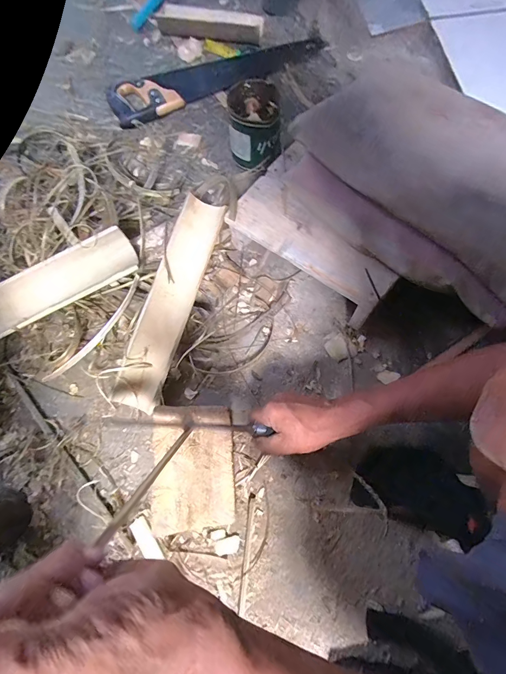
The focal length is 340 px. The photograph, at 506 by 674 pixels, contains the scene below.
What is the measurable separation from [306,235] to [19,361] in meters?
0.51

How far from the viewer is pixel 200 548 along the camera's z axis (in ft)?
1.58

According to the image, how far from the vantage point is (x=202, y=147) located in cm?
69.4

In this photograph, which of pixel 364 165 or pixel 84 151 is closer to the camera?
pixel 364 165

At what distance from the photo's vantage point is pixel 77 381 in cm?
55.7

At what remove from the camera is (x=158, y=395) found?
52.2 cm

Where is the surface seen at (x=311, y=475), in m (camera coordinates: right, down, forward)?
(0.088, 0.208, 0.512)

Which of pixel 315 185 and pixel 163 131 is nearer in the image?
pixel 315 185

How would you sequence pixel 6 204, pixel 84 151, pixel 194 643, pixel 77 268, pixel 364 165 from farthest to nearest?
pixel 84 151 > pixel 6 204 > pixel 77 268 > pixel 364 165 > pixel 194 643

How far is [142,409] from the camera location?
1.752 ft

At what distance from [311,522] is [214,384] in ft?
0.81

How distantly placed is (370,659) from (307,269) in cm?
52.5

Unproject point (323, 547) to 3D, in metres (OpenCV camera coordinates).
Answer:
(0.100, 0.299, 0.484)

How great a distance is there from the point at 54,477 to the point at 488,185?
2.408ft

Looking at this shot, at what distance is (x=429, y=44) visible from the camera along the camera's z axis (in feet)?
2.29

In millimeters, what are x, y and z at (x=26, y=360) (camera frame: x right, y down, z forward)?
(-371, 39, 560)

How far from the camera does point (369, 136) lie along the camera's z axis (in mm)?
501

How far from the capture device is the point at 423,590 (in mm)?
450

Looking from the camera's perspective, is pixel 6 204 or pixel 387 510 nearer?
pixel 387 510

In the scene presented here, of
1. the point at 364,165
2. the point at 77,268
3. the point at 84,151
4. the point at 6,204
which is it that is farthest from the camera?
the point at 84,151

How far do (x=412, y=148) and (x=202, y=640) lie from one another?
1.964ft

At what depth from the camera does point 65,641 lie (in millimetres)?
149

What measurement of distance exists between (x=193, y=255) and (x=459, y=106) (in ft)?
1.55
